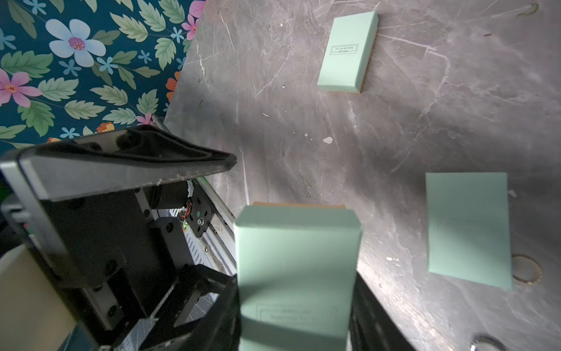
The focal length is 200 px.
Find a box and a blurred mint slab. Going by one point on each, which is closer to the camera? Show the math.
Box: pixel (297, 243), depth ≈ 7.9 cm
Blurred mint slab: pixel (467, 227), depth ≈ 15.7 cm
Comparison: 7.9 < 15.7
Closer: box
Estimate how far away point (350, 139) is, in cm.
24.5
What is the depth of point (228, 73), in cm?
40.4
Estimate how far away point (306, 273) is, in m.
0.082
